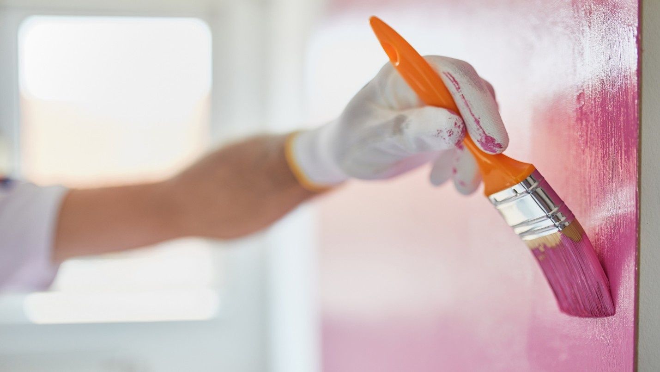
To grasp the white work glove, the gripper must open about 0.093m.
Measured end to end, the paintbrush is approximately 0.215m.
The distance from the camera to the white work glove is 0.487m.
